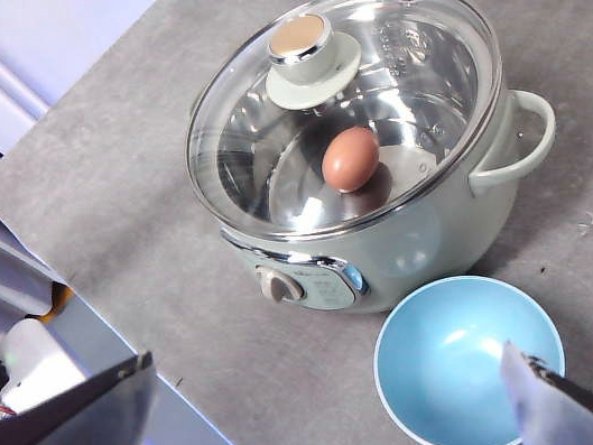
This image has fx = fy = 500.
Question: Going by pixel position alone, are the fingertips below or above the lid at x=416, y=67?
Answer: Below

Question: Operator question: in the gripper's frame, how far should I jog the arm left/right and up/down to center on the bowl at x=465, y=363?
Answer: 10 cm to the right and 13 cm down

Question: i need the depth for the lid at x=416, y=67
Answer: 40 cm

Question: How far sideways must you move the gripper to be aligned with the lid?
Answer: 6 cm to the right

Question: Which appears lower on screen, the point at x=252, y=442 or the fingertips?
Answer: The point at x=252, y=442

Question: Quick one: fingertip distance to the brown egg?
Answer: 29 cm

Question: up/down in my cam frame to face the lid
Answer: Up

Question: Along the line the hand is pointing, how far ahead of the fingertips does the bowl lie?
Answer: 21 cm

